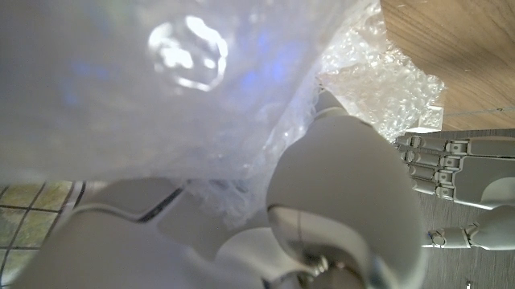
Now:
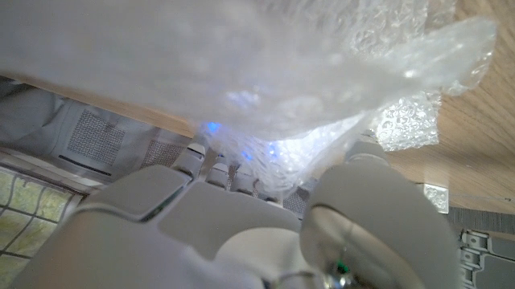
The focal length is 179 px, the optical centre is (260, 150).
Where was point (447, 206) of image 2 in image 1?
[440, 125]
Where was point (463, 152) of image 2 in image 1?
[464, 51]
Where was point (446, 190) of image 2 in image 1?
[441, 109]
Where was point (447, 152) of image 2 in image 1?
[448, 55]
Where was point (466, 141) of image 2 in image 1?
[469, 33]
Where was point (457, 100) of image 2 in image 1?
out of view
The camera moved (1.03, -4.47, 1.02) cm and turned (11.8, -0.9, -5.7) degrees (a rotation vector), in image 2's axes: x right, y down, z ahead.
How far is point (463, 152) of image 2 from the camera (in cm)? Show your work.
Match in image 1: (464, 51)
Lens distortion: small, but non-square pixels can throw off triangulation
Depth ≈ 23.3 cm
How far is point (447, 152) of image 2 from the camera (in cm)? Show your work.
Match in image 1: (448, 55)
Lens distortion: small, but non-square pixels can throw off triangulation
Depth ≈ 24.4 cm
